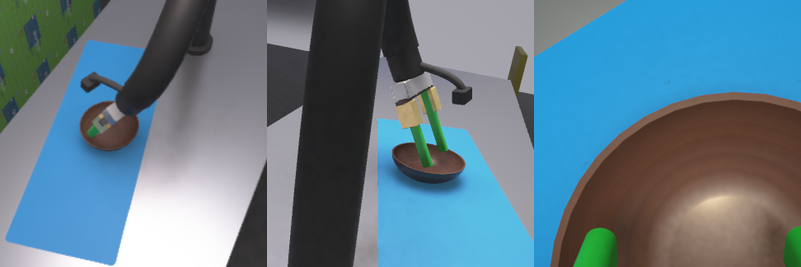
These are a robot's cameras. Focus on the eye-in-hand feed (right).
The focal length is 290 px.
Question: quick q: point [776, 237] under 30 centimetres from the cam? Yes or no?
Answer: Yes.

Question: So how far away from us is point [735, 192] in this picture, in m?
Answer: It's 0.138 metres away.

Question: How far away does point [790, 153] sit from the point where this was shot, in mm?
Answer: 127 millimetres from the camera.

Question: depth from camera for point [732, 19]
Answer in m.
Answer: Point [732, 19] sits about 0.154 metres away.

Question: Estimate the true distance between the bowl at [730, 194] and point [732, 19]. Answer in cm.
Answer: ~9.1 centimetres

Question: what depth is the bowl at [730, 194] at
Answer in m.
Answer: The camera is 0.138 metres from the bowl at [730, 194].

